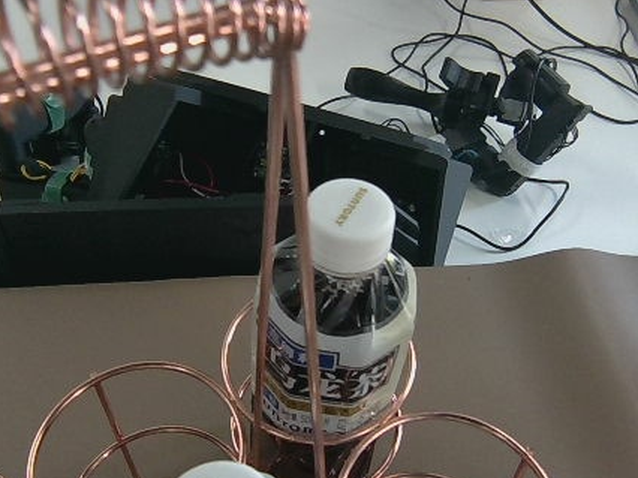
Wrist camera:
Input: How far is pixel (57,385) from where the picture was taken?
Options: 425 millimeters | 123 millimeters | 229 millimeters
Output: 425 millimeters
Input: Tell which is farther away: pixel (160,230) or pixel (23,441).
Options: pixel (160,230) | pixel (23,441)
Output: pixel (160,230)
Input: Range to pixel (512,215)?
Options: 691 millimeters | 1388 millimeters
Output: 691 millimeters
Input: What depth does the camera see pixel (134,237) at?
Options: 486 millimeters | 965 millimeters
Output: 486 millimeters
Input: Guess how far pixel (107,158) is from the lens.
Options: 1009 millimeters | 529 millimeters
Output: 529 millimeters
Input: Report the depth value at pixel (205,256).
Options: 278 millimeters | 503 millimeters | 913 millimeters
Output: 503 millimeters
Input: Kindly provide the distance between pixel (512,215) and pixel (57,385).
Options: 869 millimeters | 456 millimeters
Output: 456 millimeters
